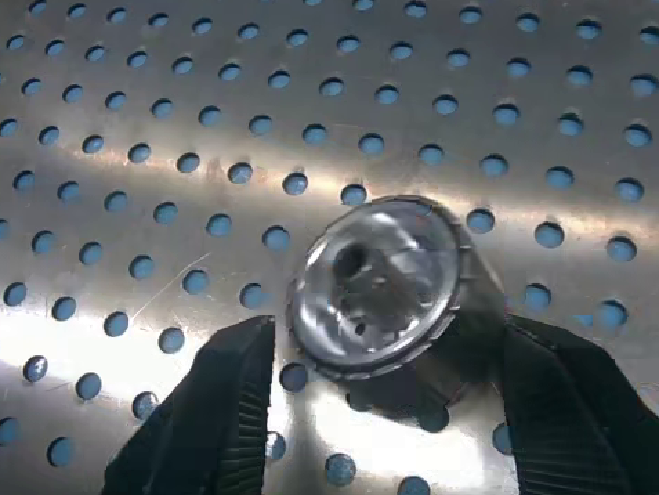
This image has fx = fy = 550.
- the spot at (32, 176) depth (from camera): 157 millimeters
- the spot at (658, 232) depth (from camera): 124 millimeters
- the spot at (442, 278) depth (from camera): 95 millimeters
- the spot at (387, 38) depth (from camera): 160 millimeters
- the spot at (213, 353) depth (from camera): 85 millimeters
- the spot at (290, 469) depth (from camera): 112 millimeters
